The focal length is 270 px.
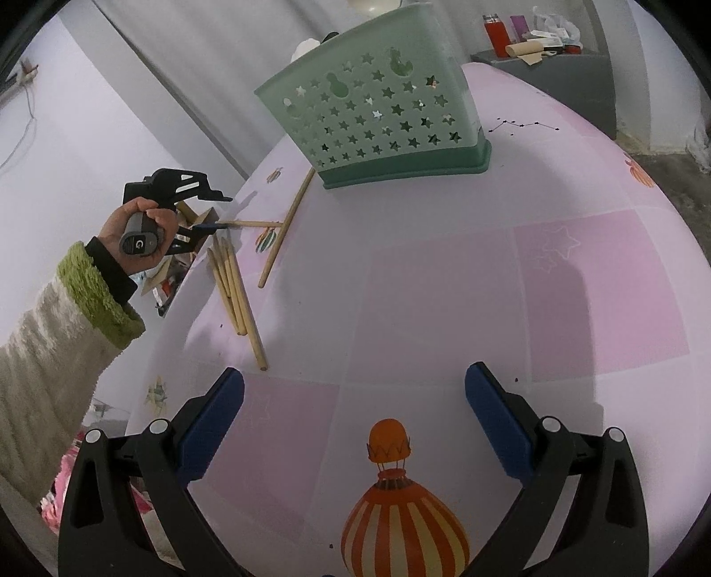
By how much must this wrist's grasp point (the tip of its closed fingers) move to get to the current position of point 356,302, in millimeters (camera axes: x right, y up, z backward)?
(1, 31, -44)

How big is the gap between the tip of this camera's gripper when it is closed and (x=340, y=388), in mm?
21

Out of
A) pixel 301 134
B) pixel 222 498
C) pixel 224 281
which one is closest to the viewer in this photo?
pixel 222 498

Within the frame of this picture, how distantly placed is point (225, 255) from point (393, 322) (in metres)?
0.271

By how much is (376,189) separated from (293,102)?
11.7 cm

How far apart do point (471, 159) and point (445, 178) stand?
2.9 centimetres

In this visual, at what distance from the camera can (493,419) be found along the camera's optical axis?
0.080 metres

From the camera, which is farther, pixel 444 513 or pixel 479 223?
pixel 479 223

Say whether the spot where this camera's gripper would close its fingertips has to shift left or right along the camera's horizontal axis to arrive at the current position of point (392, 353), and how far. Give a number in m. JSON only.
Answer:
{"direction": "right", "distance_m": 0.020}

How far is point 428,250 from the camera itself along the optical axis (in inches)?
6.60

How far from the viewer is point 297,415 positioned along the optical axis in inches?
5.71

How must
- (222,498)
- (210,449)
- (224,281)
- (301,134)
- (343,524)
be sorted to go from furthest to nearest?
(224,281) > (301,134) > (222,498) > (343,524) > (210,449)

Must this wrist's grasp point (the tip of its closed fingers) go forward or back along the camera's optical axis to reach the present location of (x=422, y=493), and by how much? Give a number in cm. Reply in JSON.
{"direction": "back", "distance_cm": 4.0}

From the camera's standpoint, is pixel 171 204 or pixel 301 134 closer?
pixel 301 134

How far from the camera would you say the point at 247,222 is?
1.180 ft

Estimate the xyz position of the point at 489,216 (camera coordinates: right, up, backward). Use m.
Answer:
(0.089, 0.051, -0.157)

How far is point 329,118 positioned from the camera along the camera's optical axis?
20.8cm

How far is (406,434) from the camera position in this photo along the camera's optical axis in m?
0.110

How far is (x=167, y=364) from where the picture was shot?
263mm

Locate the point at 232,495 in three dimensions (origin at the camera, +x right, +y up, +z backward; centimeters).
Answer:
(-7.7, -13.0, -12.8)

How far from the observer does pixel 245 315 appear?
224mm

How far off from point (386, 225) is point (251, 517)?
0.223m

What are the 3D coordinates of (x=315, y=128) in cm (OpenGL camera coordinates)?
(-3.5, 15.8, -22.5)

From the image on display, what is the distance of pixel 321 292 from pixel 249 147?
1.444 meters

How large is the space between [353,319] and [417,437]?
81mm

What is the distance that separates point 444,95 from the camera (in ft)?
0.477
